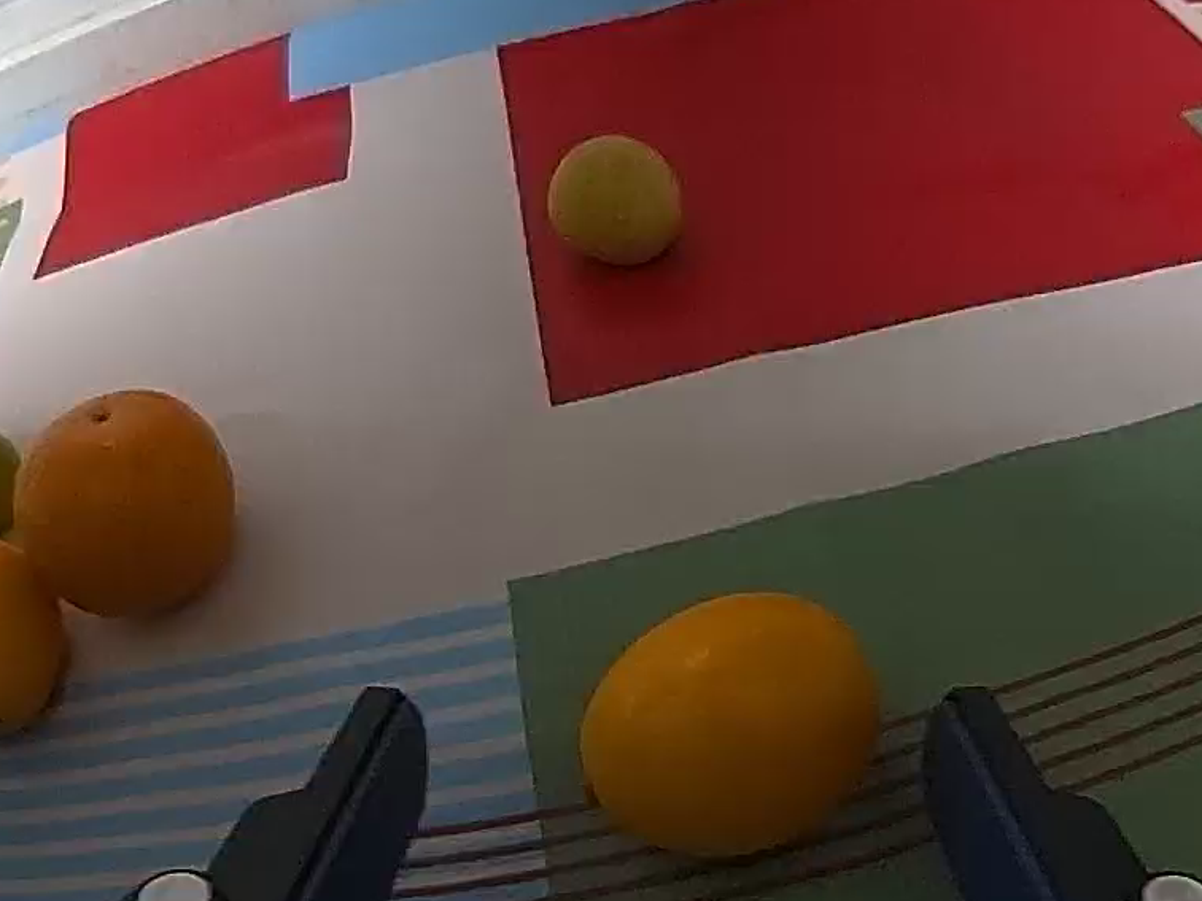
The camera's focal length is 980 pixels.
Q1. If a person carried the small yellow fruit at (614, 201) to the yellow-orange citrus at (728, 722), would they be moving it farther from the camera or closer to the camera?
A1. closer

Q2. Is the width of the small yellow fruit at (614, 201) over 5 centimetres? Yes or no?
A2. No.

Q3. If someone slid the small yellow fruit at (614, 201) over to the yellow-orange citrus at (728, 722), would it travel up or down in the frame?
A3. down

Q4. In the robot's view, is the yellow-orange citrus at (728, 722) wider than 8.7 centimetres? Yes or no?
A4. No.

